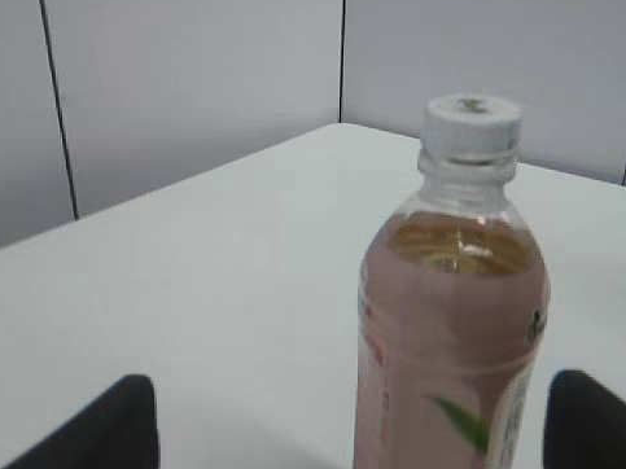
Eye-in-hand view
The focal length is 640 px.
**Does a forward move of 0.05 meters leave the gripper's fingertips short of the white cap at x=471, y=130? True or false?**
true

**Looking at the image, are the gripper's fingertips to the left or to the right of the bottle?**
left

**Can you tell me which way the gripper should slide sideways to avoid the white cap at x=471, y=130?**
left

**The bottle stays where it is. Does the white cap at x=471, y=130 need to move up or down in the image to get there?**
down

